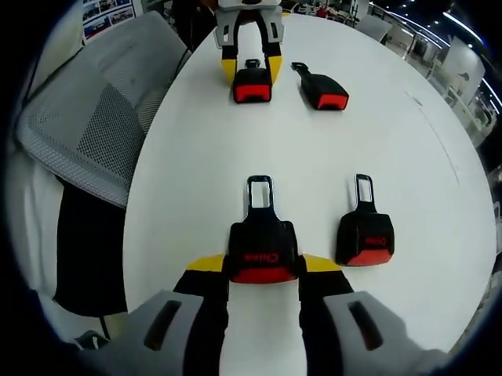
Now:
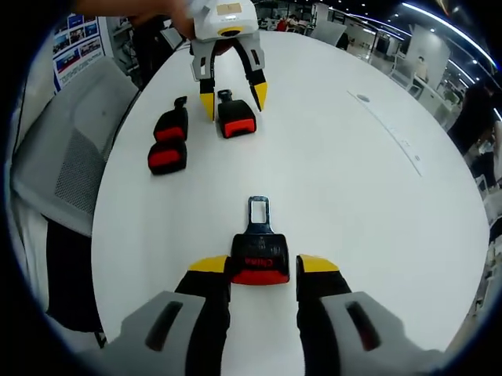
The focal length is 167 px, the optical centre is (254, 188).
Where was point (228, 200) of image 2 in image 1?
[327, 170]
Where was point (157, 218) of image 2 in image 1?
[241, 181]
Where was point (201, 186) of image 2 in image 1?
[296, 151]
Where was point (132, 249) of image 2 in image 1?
[201, 219]
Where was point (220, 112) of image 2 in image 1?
moved
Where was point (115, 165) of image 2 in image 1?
[169, 119]
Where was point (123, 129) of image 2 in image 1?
[175, 84]
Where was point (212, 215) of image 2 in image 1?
[312, 185]
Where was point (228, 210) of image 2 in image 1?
[328, 181]
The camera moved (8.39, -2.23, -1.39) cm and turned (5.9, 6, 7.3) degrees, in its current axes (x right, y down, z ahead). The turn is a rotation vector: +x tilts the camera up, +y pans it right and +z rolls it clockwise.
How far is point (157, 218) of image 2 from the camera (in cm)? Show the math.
In image 1: (241, 181)
Lens distortion: too large to triangulate
Depth by eye ≈ 16.6 cm
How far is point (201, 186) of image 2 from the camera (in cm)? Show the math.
In image 1: (296, 151)
Lens distortion: small
With the camera's turn undone = (296, 151) rotated by (-5.9, -6, -7.3) degrees = (274, 165)
Shift in x = 274 - 201 = 73 px
Pixels from centre = 274 - 254 = 20 px
Depth = (focal length × move right - pixels from centre × move ahead) / shift = (167 × 8.39 - 20 × (-1.39)) / 73 = (1401.13 - (-27.8)) / 73 = 1428.93 / 73 = 19.6 cm
